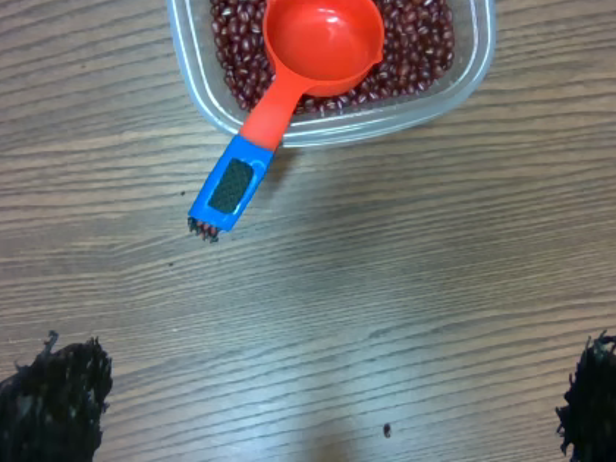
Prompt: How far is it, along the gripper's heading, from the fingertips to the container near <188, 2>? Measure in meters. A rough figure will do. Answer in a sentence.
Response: Counting only the direction the gripper points, the container near <188, 2> is ahead of the jaw tips by 0.18 m.

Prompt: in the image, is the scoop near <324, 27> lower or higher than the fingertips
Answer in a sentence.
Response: In the image, the scoop near <324, 27> appears higher than the fingertips.

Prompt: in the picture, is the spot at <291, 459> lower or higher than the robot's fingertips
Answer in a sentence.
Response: In the picture, the spot at <291, 459> appears lower than the robot's fingertips.

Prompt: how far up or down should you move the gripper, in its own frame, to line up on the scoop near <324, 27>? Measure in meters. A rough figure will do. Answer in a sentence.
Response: The gripper's vertical error to the scoop near <324, 27>, expressed in its own frame, is 0.05 m up.

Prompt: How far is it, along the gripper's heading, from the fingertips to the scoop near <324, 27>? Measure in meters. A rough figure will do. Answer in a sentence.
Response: Counting only the direction the gripper points, the scoop near <324, 27> is ahead of the jaw tips by 0.21 m.

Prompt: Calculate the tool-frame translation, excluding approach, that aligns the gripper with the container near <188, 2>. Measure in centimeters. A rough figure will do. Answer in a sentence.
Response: To line the gripper up with the container near <188, 2> in its own frame, it should move 8 cm left and 6 cm up.

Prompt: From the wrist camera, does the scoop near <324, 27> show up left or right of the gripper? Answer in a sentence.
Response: From the hand's current position, the scoop near <324, 27> is to the left.

